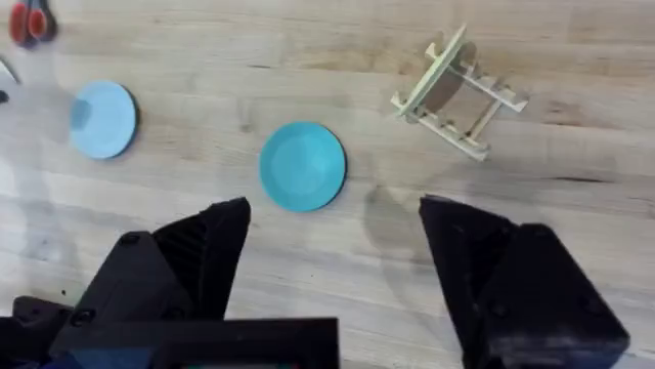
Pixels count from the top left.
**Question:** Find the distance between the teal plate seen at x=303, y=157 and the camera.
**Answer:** I'd say 18.9 in.

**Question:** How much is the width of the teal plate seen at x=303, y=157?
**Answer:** About 4.4 in, judging by the image.

